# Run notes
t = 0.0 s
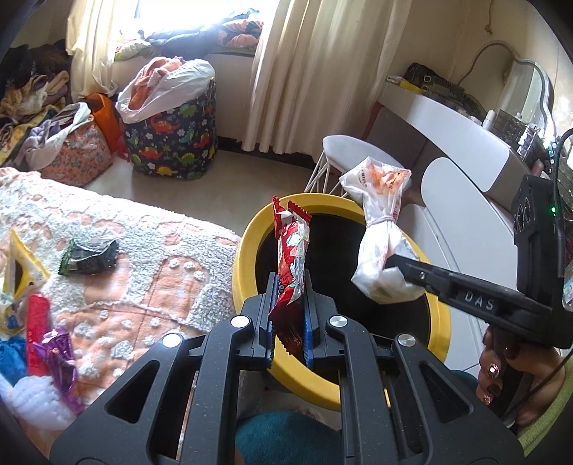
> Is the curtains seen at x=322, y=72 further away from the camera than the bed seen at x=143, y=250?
Yes
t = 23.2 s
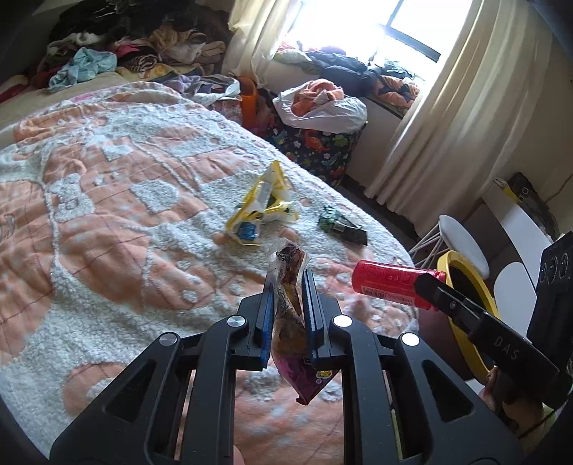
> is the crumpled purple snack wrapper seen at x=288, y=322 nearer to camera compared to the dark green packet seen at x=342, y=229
Yes
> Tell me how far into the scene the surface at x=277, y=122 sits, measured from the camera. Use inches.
The camera is 43.2 inches from the surface at x=277, y=122.
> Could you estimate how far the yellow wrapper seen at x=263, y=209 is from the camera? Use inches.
About 8.6 inches.
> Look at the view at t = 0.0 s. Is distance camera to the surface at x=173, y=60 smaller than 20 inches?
No
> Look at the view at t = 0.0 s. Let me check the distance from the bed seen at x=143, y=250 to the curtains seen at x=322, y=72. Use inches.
They're about 45.3 inches apart.
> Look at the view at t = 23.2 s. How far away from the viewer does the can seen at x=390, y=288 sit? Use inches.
It's roughly 7.0 inches from the lens.
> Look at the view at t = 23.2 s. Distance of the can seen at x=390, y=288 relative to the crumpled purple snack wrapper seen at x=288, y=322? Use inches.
I'd say 5.0 inches.
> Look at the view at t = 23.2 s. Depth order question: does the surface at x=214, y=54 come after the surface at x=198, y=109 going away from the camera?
Yes
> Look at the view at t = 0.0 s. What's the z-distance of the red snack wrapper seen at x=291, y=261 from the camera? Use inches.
Roughly 3.9 inches from the viewpoint.
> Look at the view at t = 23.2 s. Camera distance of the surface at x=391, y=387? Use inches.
2.2 inches from the camera.
